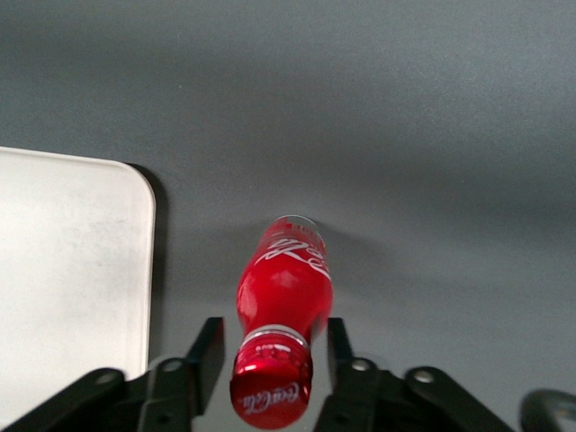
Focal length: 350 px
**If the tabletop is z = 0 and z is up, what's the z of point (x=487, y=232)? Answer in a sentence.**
Point (x=487, y=232) is 0.0 centimeters above the tabletop.

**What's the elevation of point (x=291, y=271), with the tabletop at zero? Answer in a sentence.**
Point (x=291, y=271) is 12.9 centimeters above the tabletop.

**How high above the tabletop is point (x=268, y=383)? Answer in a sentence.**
Measured up from the tabletop, point (x=268, y=383) is at 18.6 centimeters.

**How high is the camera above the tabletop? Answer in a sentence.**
The lens's height over the tabletop is 28.2 centimeters.

